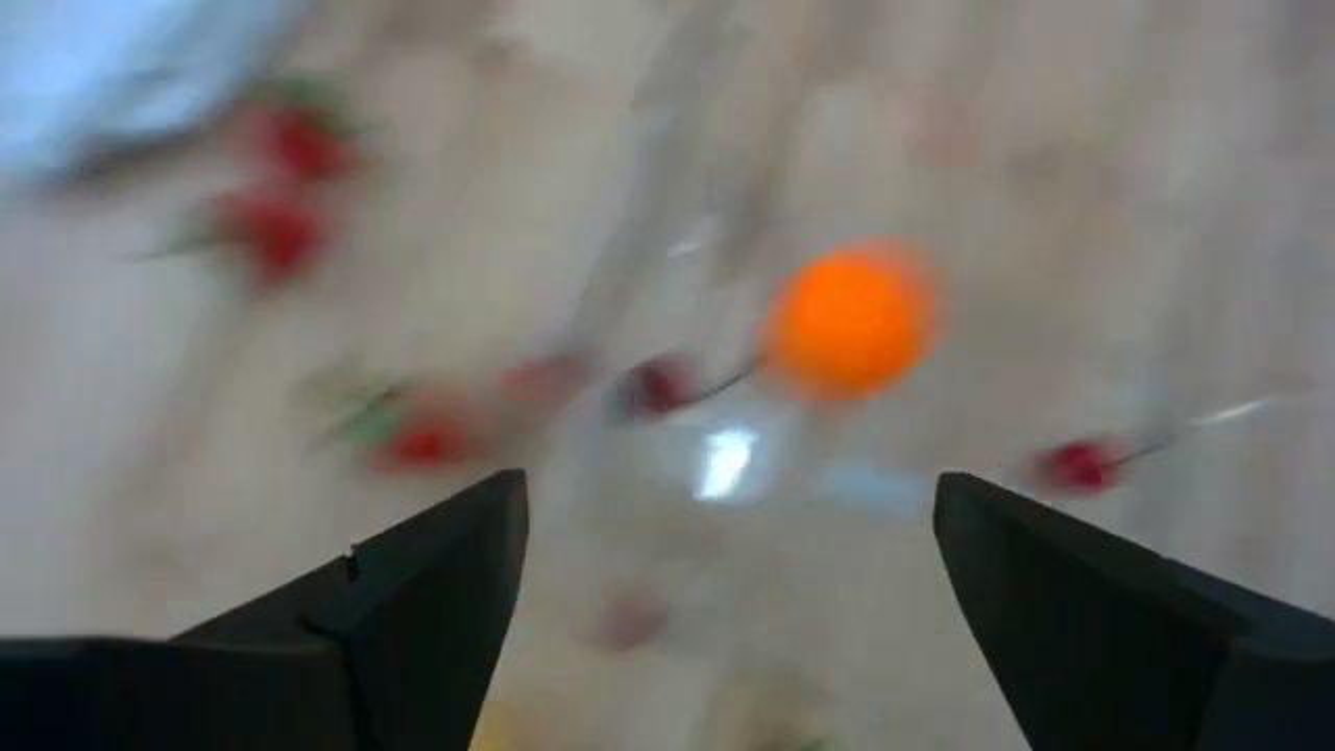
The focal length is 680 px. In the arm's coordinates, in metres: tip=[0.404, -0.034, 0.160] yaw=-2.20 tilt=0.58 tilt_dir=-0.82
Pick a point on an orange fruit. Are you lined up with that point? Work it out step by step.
Orange fruit: at (845, 334)
Spot straight below the gripper: (649, 524)
Gap right in the picture ≈ 0.066 m
Gap up in the picture ≈ 0.065 m
Picture right, in the arm's axes = (cos(yaw), sin(yaw)) = (cos(-2.20), sin(-2.20)) = (-0.589, -0.808)
Picture up, in the arm's axes = (-sin(yaw), cos(yaw)) = (0.808, -0.589)
Move = gap right × picture right + gap up × picture up = 0.066 × (-0.589, -0.808) + 0.065 × (0.808, -0.589) = (0.014, -0.092) m
Goal = tip + move = (0.404, -0.034) + (0.014, -0.092) = (0.418, -0.126) m
Length of the move = √(0.014² + (-0.092)²) = 0.093 m
Lined up (within 0.02 m)? 0.093 ≥ 0.02, so no
